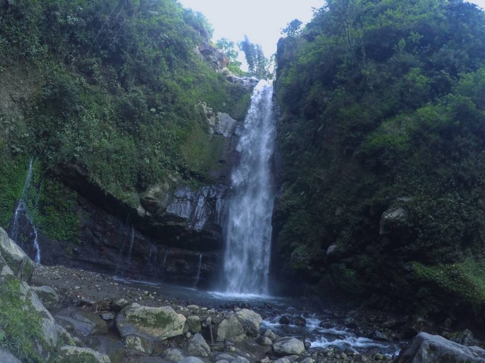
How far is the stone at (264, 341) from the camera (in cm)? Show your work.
Opposite edges: (257, 340), (272, 342)
Actual span: about 38.5 cm
Span in pixels = sqrt((272 - 257)^2 + (342 - 340)^2) = 15 px
Focal length: about 380 px
Depth = focal length * actual span / span in pixels = 380 * 38.5 / 15 = 975.3 cm
